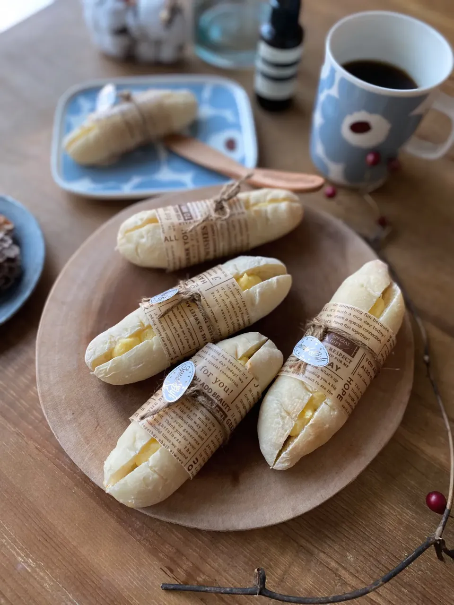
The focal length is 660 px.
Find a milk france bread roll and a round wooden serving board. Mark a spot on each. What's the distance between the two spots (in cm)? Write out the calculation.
Milk france bread roll: at (310, 405), depth ≈ 33.9 cm
Round wooden serving board: at (242, 459), depth ≈ 35.1 cm
Difference across the image ≈ 4.6 cm
Depth difference = 35.1 − 33.9 = 1.2 cm
Straight-line distance = √(difference across the image² + depth difference²) = √(4.6² + 1.2²) = 4.8 cm
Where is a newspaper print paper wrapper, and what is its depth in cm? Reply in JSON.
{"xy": [194, 417], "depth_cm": 33.3}
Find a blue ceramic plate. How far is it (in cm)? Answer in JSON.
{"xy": [155, 158], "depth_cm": 47.5}
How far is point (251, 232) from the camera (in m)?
0.400
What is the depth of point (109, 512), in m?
0.348
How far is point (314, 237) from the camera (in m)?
0.424
